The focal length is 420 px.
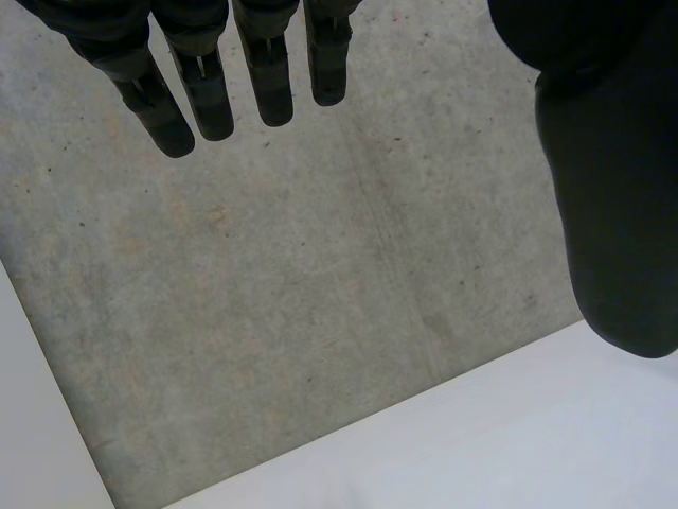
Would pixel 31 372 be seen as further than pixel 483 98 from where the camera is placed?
No

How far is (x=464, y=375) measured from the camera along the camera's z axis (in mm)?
728

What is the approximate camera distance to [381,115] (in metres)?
0.696

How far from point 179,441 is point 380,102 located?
0.650 meters

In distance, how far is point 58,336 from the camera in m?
0.640

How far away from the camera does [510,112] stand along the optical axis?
72.9cm

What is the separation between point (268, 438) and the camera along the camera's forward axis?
694mm

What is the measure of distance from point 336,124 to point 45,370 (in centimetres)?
58.9

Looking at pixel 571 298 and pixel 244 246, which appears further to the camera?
pixel 571 298

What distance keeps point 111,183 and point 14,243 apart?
169mm

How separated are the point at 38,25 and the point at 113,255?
0.357m

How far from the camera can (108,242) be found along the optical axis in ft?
2.111

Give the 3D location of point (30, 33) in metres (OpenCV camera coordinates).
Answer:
(-0.462, -0.335, 0.616)

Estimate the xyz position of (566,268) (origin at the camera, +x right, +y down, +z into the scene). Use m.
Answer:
(0.415, 0.020, 0.758)

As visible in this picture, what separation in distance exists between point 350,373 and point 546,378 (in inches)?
12.16

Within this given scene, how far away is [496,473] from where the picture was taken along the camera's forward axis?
1.593 feet

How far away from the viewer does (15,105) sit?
61.7cm

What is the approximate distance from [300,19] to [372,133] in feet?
0.707

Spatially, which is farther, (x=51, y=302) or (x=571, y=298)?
(x=571, y=298)

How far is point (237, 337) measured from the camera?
26.72 inches

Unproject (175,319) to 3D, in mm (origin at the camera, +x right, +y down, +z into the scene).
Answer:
(-263, 99, 663)
